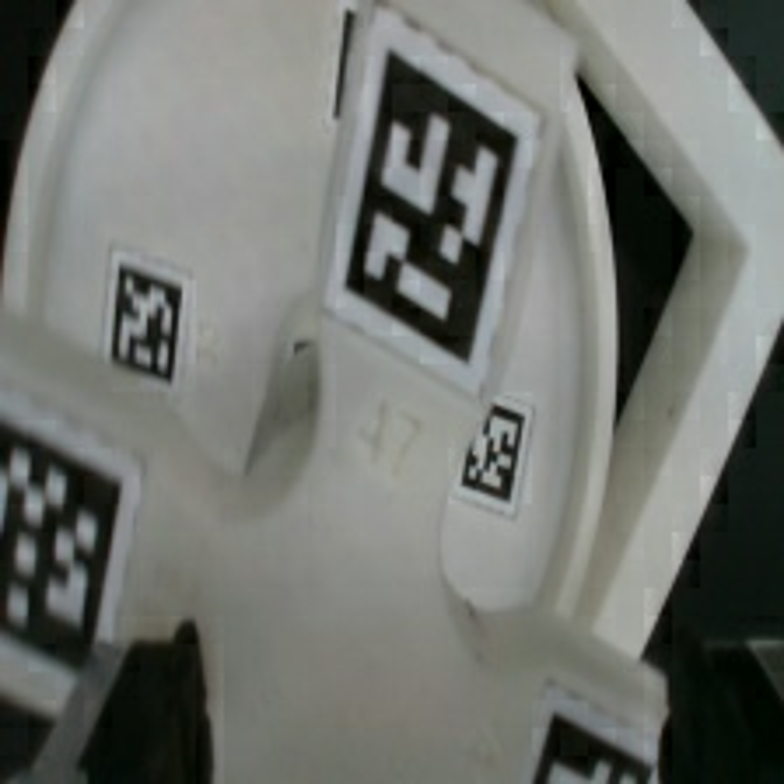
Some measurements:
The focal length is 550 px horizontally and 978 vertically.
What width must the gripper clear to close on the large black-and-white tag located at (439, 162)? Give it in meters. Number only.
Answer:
0.025
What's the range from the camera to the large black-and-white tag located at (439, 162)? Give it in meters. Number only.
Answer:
0.078
